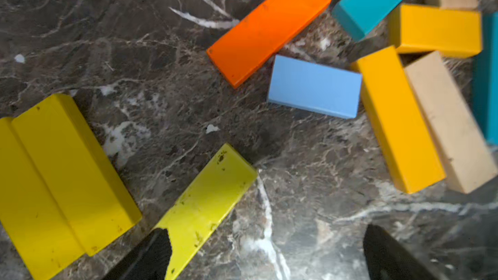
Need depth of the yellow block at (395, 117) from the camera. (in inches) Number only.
6.1

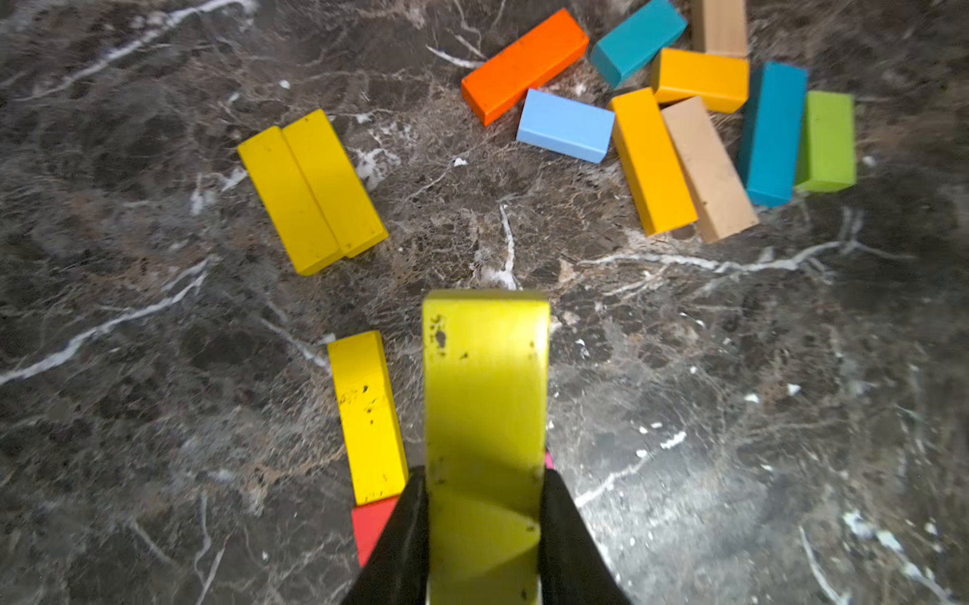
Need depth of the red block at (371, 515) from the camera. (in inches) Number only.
7.6

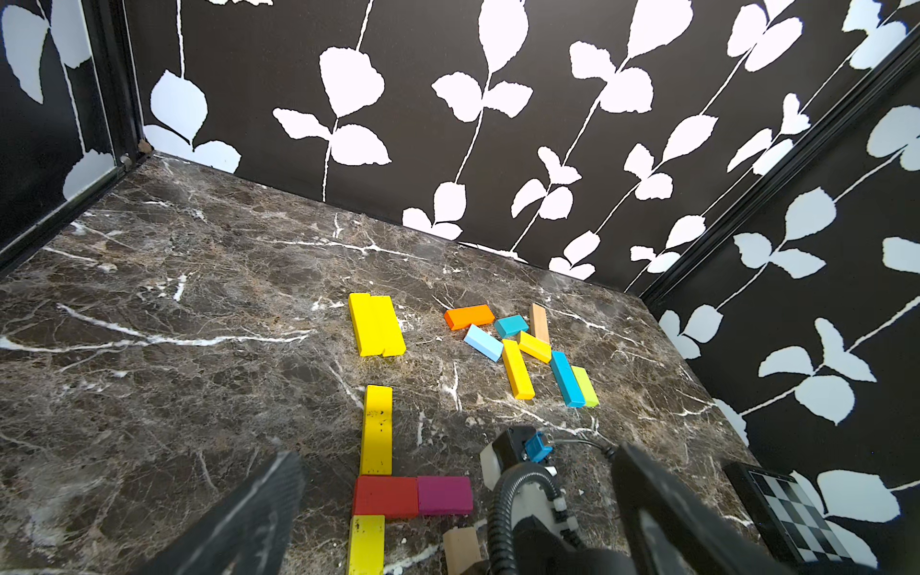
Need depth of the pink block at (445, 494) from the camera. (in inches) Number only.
12.9

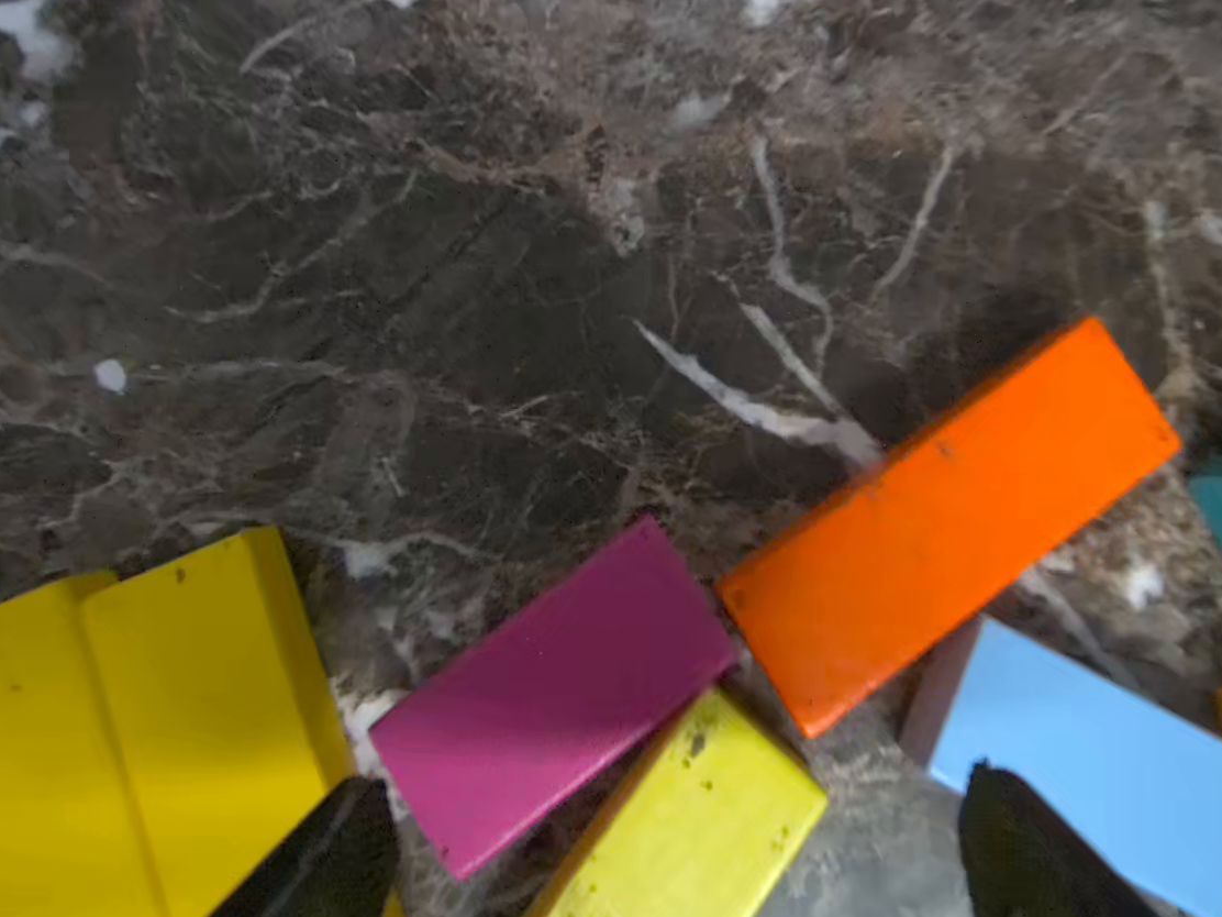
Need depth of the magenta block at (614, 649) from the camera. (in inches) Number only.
5.2

